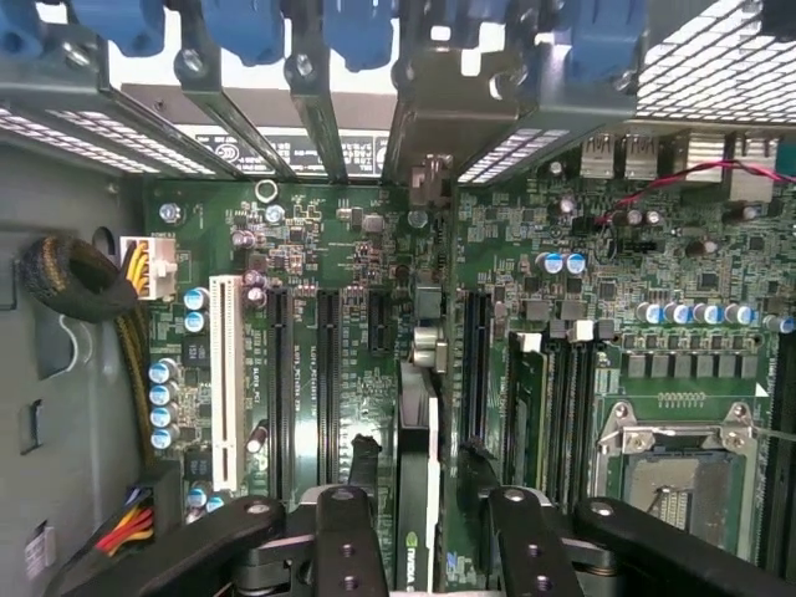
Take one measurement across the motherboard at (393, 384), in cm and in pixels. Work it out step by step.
Actual size ≈ 26.7 cm
Edges: (157, 387), (773, 380)
Apparent size = √((773 - 157)² + (387 - 380)²) = 616 px
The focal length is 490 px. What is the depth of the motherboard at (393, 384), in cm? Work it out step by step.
Depth = focal length · actual size / apparent size = 490 · 26.7 / 616 = 21.2 cm
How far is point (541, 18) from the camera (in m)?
0.087
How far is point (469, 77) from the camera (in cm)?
9.4
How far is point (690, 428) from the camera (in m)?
0.214
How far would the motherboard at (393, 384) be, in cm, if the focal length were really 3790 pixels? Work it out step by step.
Depth = focal length · actual size / apparent size = 3790 · 26.7 / 616 = 164.3 cm
